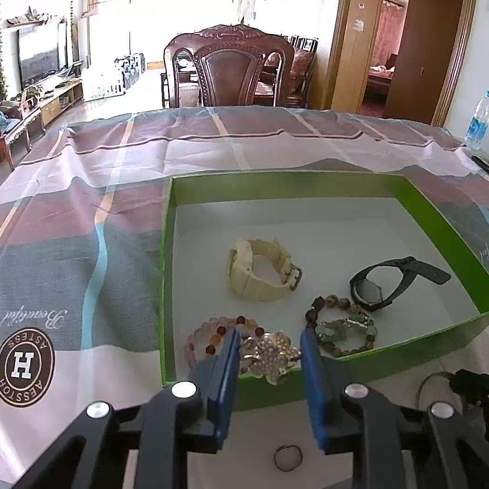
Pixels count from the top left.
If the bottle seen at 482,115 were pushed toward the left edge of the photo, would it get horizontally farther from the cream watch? No.
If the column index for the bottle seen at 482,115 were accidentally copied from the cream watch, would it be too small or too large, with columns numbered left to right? Too small.
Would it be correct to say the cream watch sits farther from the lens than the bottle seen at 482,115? No.
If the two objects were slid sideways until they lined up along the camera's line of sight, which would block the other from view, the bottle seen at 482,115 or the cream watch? The cream watch.
